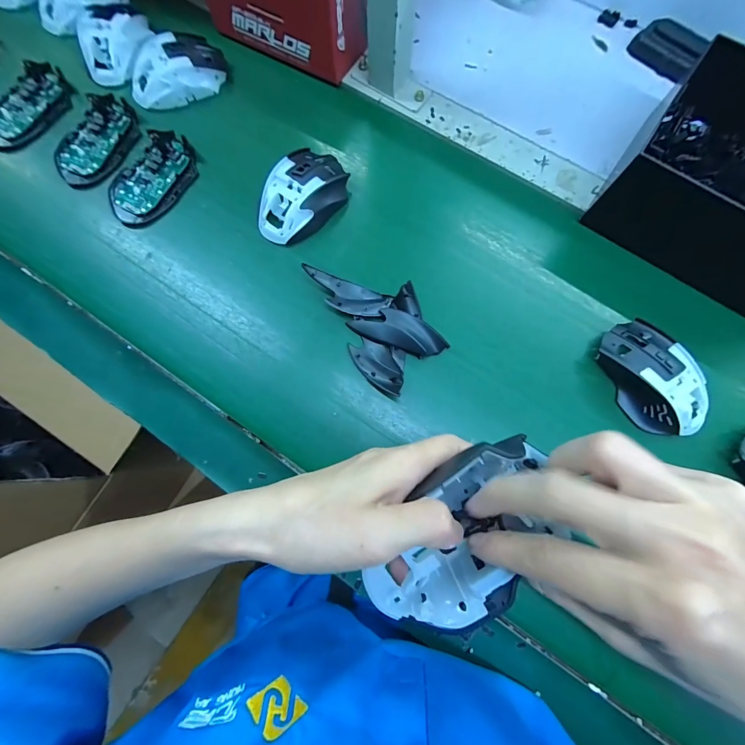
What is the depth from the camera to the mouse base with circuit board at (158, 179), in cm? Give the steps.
Edge pixels: (185, 137), (122, 224)
Real span across the line of sight ~ 11.9 cm
Span in pixels = sqrt((185 - 122)**2 + (224 - 137)**2) = 107 px
Focal length ~ 330 px
Depth = focal length * real span / span in pixels = 330 * 11.9 / 107 = 36.7 cm
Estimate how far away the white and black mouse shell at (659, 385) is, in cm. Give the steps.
Edge pixels: (650, 323), (650, 433)
Real span across the line of sight ~ 10.3 cm
Span in pixels = 433 - 323 = 110 px
Depth = focal length * real span / span in pixels = 330 * 10.3 / 110 = 30.9 cm
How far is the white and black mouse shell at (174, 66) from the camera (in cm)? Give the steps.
Edge pixels: (132, 71), (228, 71)
Real span across the line of sight ~ 11.5 cm
Span in pixels = 228 - 132 = 96 px
Depth = focal length * real span / span in pixels = 330 * 11.5 / 96 = 39.5 cm
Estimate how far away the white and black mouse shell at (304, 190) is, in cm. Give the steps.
Edge pixels: (302, 148), (302, 240)
Real span across the line of sight ~ 9.9 cm
Span in pixels = 240 - 148 = 92 px
Depth = focal length * real span / span in pixels = 330 * 9.9 / 92 = 35.5 cm
